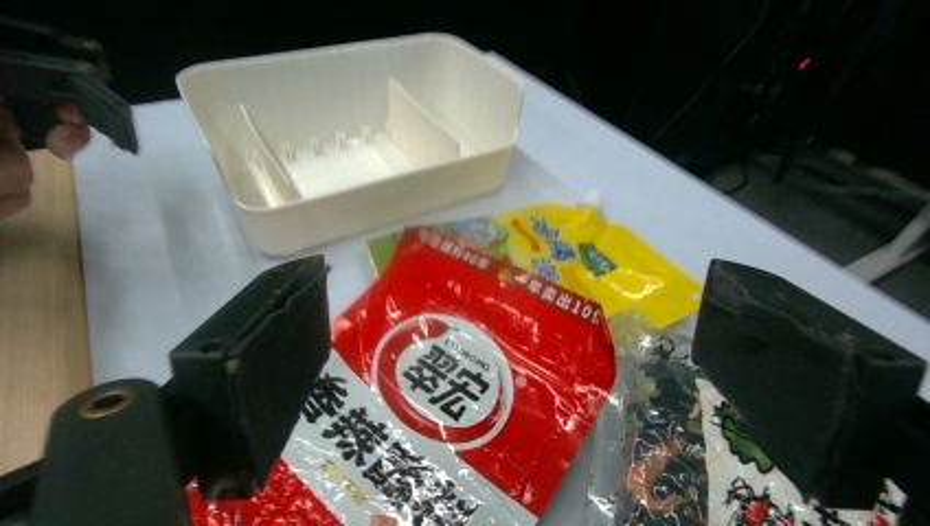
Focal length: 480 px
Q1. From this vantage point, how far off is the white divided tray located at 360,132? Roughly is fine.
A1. Roughly 45 cm.

